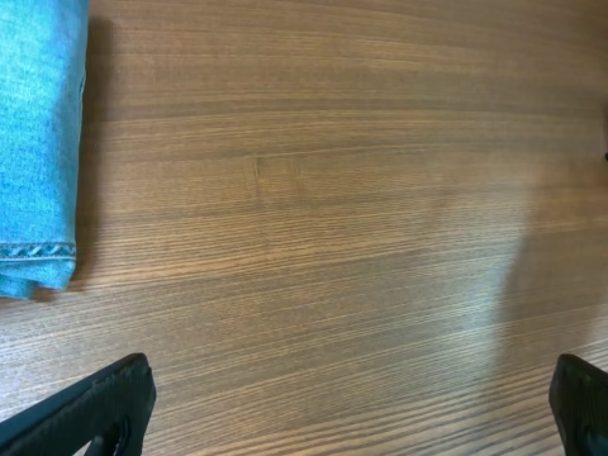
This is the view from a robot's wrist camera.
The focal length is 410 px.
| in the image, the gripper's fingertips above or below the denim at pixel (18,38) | Below. |
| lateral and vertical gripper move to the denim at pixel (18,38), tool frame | Left 22.7 centimetres and up 6.7 centimetres. |
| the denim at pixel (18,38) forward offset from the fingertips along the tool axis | 23.1 centimetres. |
